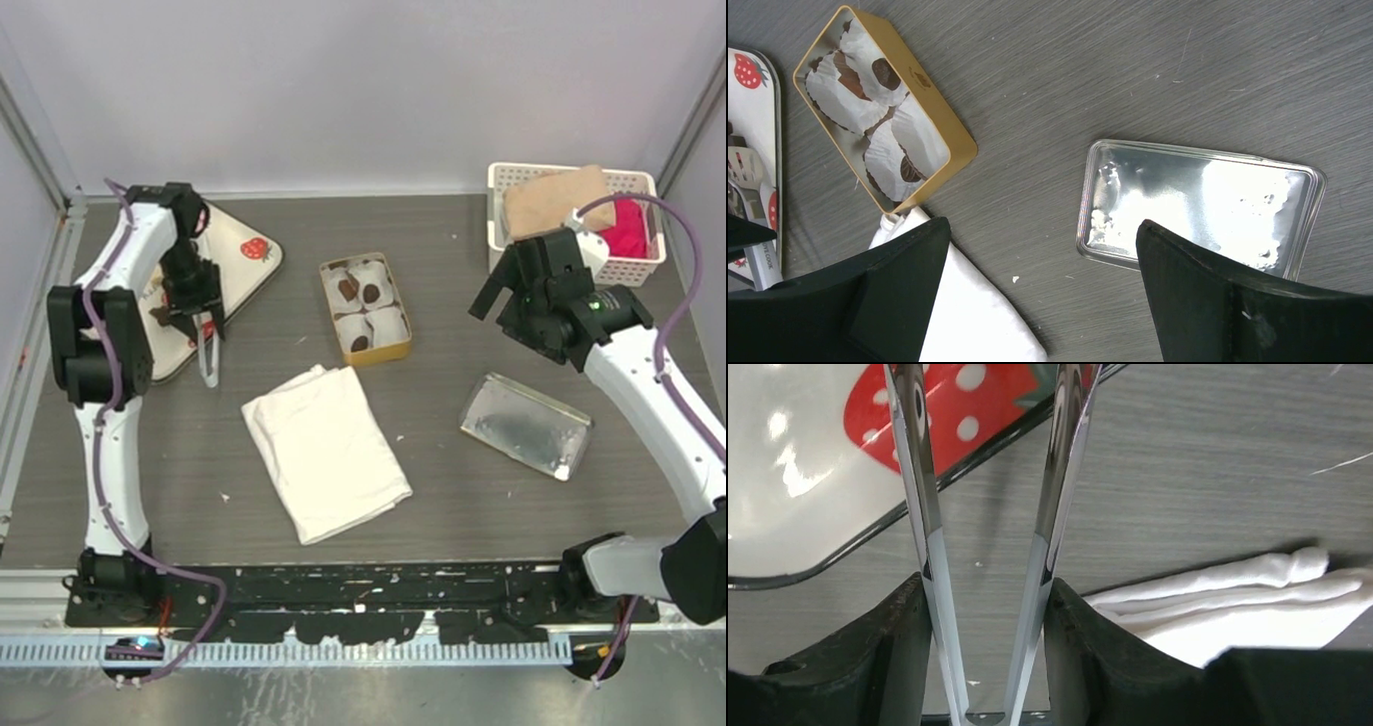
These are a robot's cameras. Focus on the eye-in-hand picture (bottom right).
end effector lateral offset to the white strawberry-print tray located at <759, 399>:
left: 6.5 centimetres
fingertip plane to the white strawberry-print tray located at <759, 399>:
2.9 centimetres
